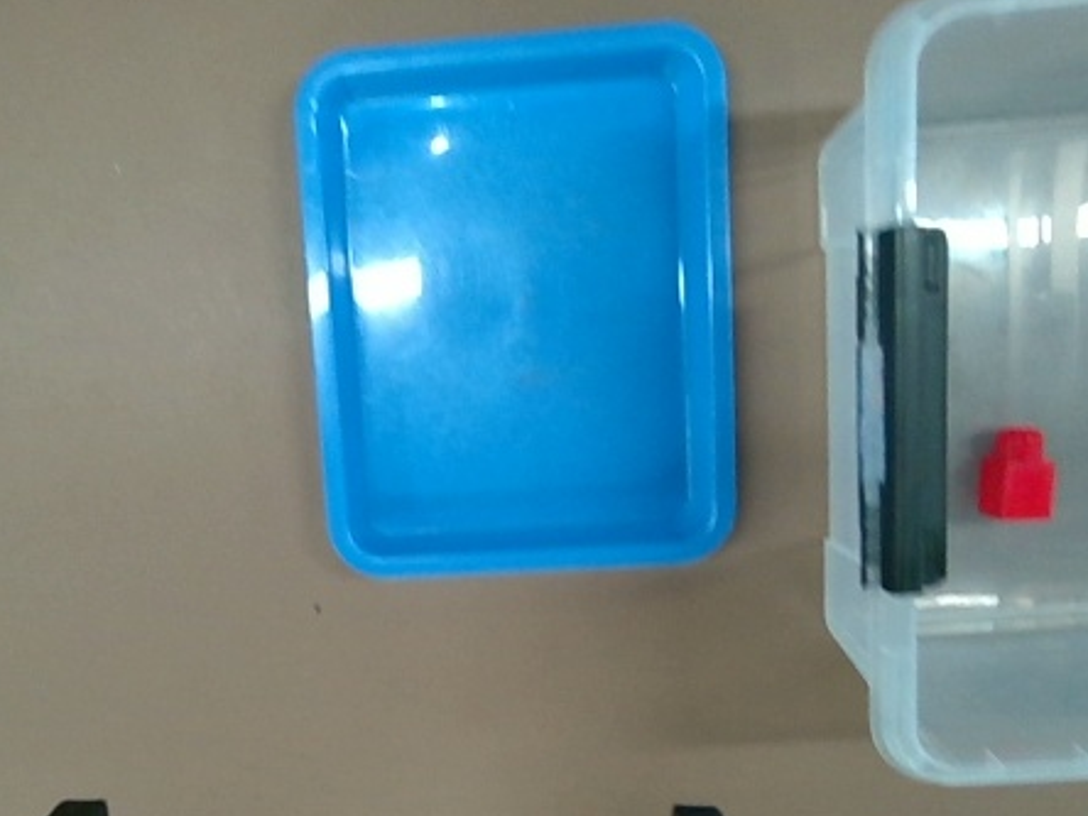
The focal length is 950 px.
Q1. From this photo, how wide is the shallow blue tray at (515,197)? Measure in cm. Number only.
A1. 26.7

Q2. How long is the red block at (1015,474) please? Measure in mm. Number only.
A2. 59

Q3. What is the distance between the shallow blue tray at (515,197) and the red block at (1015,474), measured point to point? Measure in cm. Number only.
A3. 35.8

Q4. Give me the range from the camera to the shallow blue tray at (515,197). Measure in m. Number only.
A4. 0.613

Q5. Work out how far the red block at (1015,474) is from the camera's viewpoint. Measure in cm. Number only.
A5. 58.6

